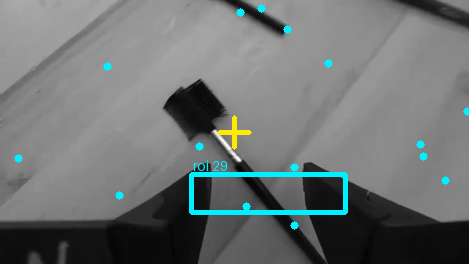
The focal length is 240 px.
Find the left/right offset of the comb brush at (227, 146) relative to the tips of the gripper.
left by 1.5 cm

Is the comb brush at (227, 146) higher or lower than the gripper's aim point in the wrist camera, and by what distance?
up by 0.7 cm

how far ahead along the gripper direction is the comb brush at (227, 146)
1.8 cm

